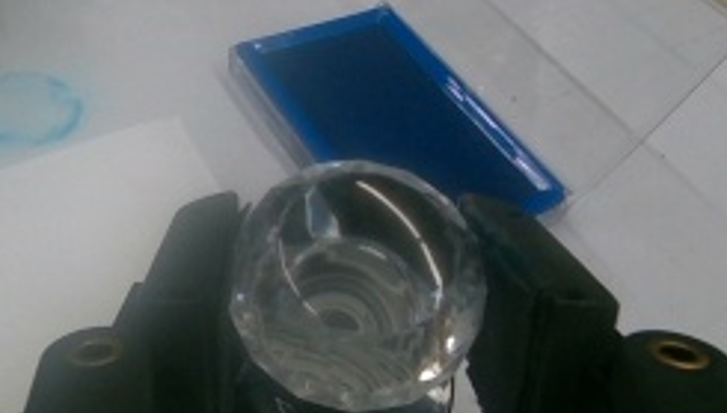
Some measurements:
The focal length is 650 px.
Compared to point x=321, y=206, how much farther from the lens is point x=550, y=60? -> ~0.197 metres.
Compared to point x=137, y=396, how much farther from the lens is point x=262, y=155? -> ~0.209 metres.
How far off is point x=621, y=203 from whoever took this picture? -> ~0.294 metres.
Would point x=713, y=257 be more than 0.5 metres from the camera in this shot? (Y/N) -> N.
How much distance lies between point x=470, y=144 and point x=550, y=60, point to point? -> ~0.051 metres.
Please verify whether the lens is less than 0.2 metres from point x=470, y=144. (Y/N) -> N.
Quick check: how far is point x=713, y=257 from point x=621, y=203? -> ~0.042 metres.
